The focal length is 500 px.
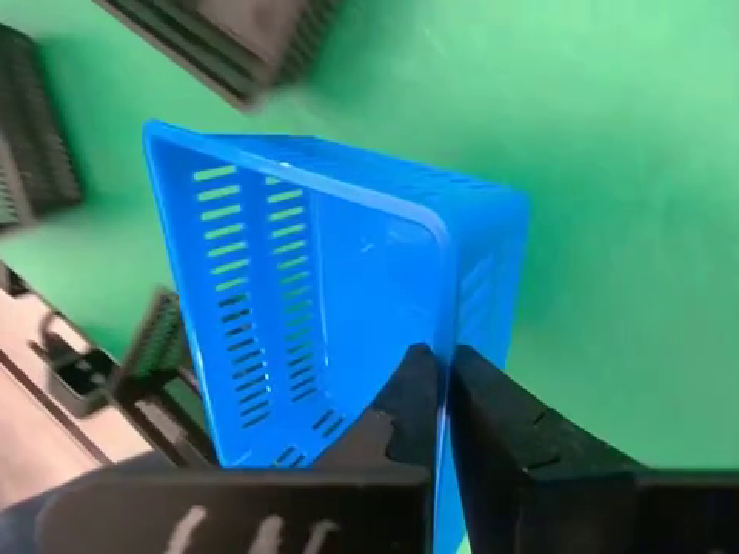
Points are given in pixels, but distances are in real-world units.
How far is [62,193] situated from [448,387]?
0.380 meters

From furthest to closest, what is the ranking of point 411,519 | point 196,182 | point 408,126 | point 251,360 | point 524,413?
1. point 408,126
2. point 251,360
3. point 196,182
4. point 524,413
5. point 411,519

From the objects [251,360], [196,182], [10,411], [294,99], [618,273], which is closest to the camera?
[196,182]

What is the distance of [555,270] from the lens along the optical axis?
0.829 ft

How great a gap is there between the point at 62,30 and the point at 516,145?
33.8 cm

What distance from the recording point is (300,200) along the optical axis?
185 millimetres

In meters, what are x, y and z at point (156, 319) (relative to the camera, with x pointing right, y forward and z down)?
(-0.141, 0.336, 0.028)

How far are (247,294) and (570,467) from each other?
5.67 inches

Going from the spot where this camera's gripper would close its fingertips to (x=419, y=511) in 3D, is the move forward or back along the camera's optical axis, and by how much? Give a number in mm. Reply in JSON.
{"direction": "back", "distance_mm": 73}

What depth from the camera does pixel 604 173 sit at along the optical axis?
23.0cm

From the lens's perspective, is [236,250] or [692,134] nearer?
[236,250]

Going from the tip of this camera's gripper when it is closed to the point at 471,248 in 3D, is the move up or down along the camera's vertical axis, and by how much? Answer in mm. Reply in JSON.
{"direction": "up", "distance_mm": 25}

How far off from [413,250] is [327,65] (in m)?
0.159

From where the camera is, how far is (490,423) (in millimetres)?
70

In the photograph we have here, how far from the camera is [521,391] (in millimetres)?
80

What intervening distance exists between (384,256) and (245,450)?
0.095 meters

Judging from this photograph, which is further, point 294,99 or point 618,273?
point 294,99

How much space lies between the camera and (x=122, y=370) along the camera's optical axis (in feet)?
1.152

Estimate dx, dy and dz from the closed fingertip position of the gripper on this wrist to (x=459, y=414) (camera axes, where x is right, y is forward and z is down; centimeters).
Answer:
(0.1, -2.2, 0.5)

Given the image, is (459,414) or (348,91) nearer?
(459,414)

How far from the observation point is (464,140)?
0.256 metres

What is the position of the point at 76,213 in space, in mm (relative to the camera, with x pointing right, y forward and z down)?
(-241, 417, -52)

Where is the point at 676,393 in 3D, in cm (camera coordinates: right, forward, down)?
(15.4, 24.1, 5.8)

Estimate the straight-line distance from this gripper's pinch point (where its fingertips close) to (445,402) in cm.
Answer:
1.6

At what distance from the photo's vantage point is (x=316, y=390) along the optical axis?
217 mm

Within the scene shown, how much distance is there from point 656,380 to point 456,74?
185 mm

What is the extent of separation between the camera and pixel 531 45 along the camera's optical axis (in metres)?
0.230
